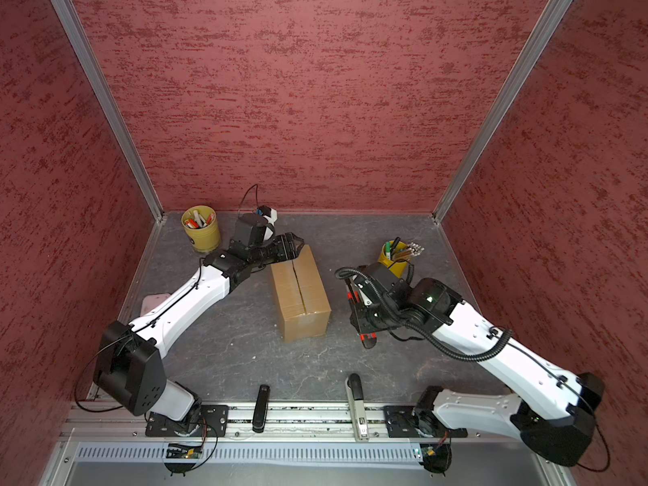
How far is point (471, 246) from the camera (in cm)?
106.6
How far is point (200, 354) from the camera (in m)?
0.867
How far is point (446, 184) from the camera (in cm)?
115.5
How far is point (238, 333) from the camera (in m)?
0.909
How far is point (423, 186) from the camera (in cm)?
115.9
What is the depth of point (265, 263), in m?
0.695
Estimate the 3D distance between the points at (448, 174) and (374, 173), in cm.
29.0
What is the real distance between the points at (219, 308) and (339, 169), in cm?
65.3
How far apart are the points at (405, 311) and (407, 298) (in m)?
0.044
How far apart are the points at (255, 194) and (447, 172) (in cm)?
81.5
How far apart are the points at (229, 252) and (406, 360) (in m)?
0.625
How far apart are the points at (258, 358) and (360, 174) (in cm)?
74.2
